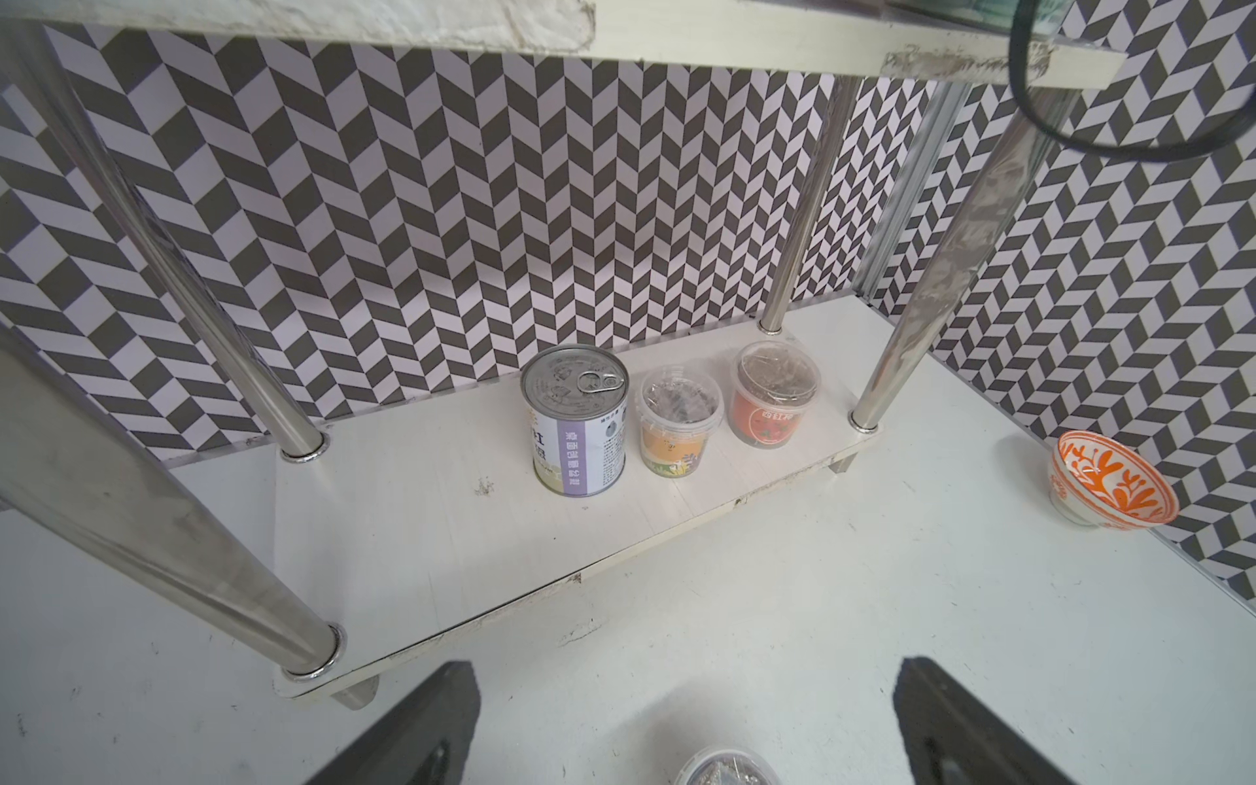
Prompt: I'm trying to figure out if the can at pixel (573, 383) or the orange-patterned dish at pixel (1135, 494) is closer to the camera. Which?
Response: the can

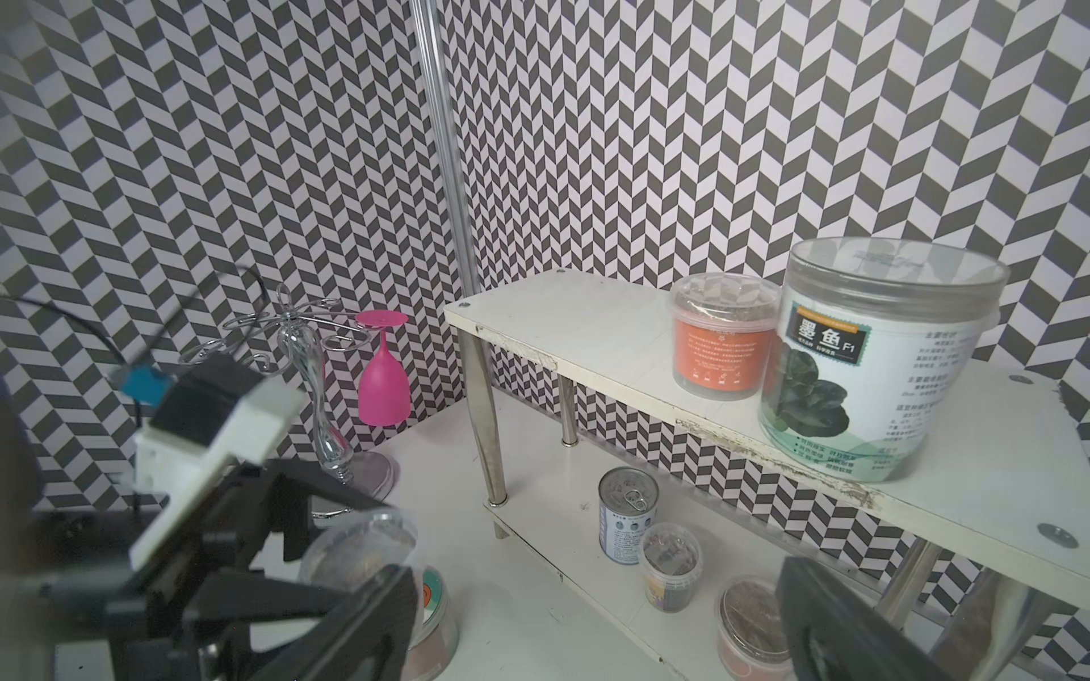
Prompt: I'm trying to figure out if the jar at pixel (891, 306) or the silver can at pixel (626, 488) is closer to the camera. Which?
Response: the jar

